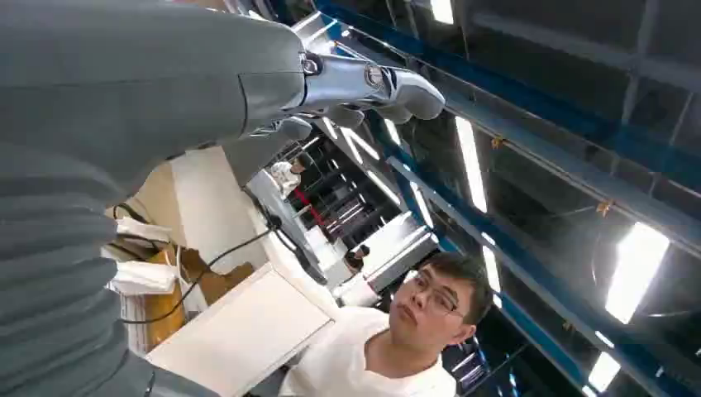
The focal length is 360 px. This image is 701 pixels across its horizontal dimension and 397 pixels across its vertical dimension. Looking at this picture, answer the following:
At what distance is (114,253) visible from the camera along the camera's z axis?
0.625 meters
